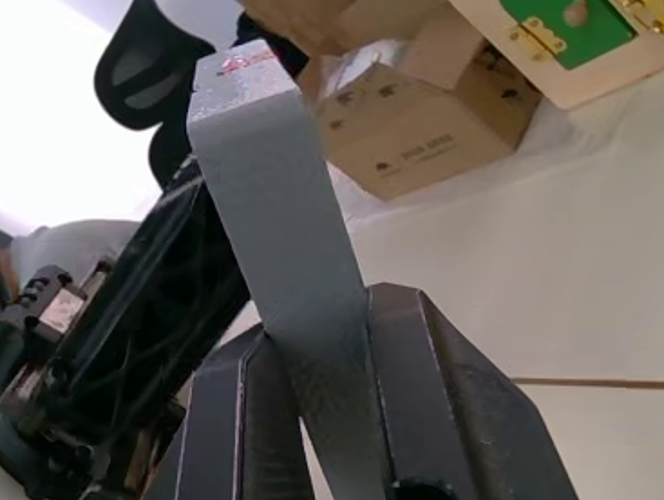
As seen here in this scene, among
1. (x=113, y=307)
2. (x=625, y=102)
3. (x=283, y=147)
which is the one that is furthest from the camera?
(x=625, y=102)

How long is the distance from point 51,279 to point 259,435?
11.0cm

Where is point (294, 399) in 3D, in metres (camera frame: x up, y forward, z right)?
(-0.020, 0.095, -0.005)

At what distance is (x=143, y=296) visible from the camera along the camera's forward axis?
0.153 metres

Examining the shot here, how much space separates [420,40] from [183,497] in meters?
0.499

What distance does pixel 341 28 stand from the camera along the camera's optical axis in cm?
60.2

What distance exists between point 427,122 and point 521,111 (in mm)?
66

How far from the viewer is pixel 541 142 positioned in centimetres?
46.6

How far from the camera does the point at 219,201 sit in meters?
0.089

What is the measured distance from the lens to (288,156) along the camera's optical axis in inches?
3.46

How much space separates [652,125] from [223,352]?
366 millimetres

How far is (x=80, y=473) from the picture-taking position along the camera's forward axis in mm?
165

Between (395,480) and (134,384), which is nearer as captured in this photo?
(395,480)

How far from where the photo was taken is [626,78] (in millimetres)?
439

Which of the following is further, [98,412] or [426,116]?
[426,116]

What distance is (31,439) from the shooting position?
0.513ft

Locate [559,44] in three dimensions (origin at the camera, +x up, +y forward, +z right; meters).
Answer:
(0.121, 0.440, 0.135)

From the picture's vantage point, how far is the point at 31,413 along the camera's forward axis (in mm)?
153

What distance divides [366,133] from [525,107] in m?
0.110

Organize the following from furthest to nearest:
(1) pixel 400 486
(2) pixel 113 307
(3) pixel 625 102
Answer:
(3) pixel 625 102, (2) pixel 113 307, (1) pixel 400 486

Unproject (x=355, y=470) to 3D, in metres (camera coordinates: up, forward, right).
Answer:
(-0.032, 0.103, 0.003)

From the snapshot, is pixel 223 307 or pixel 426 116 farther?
pixel 426 116

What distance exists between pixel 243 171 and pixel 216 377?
25 millimetres
